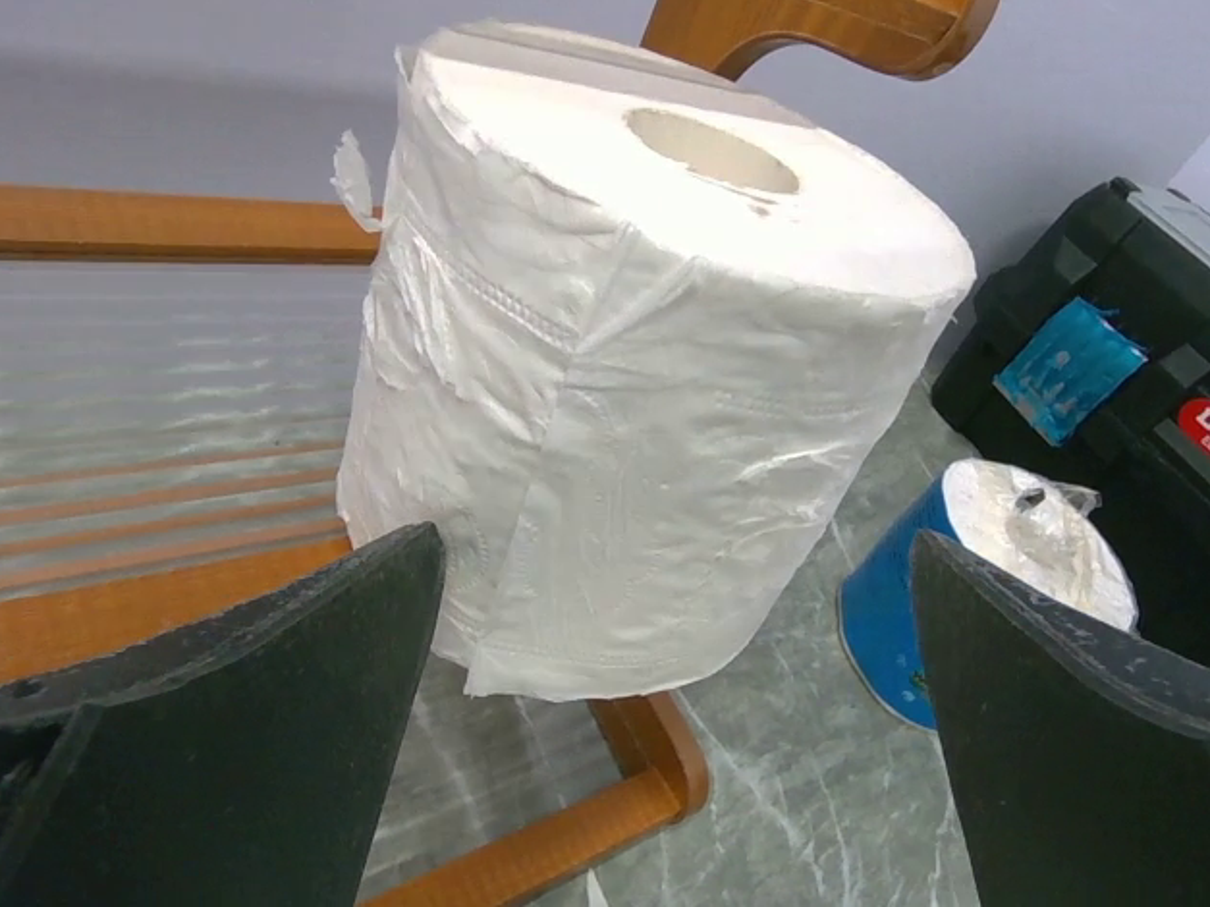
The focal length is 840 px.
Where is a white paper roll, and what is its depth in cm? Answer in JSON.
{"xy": [670, 280], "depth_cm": 11.5}
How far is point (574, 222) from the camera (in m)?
0.12
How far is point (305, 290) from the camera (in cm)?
38.8
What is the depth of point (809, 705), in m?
0.41
